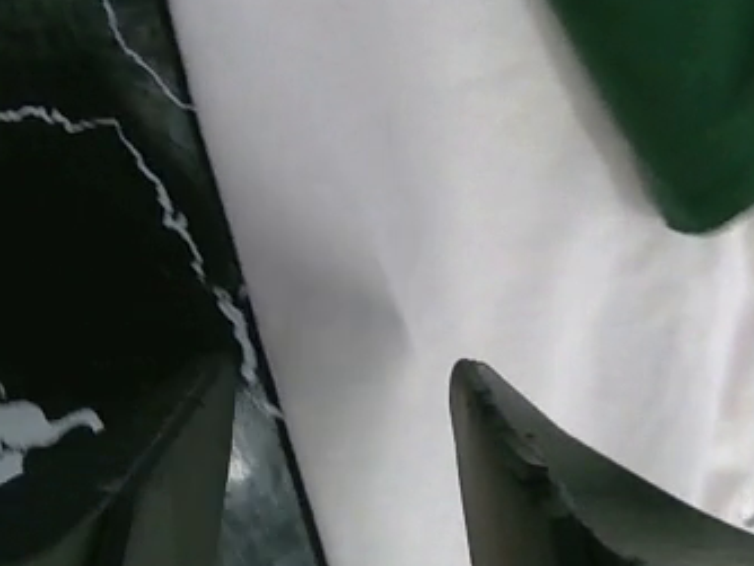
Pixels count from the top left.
The lateral correction needed for the white cloth at (436, 206) is to the right.
The white cloth at (436, 206) has a depth from the camera of 0.163 m.
